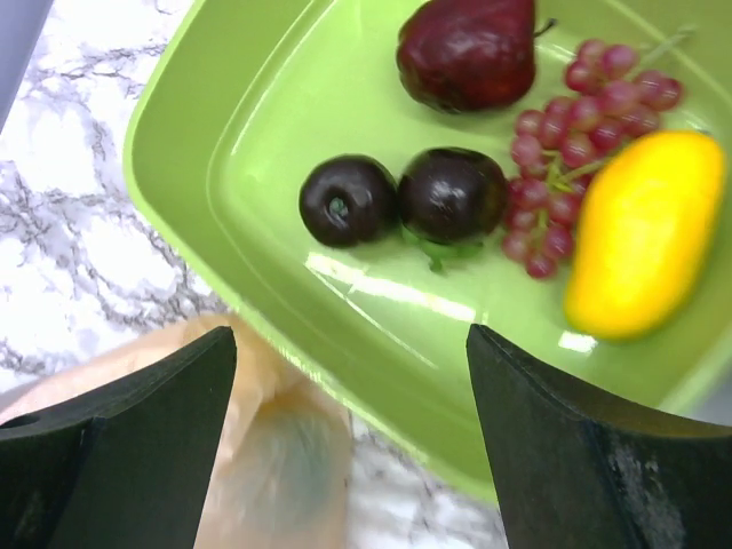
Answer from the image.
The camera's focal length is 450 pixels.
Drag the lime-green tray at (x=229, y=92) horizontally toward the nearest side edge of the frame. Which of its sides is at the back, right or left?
right
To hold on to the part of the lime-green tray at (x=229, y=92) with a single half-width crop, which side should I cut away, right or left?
right
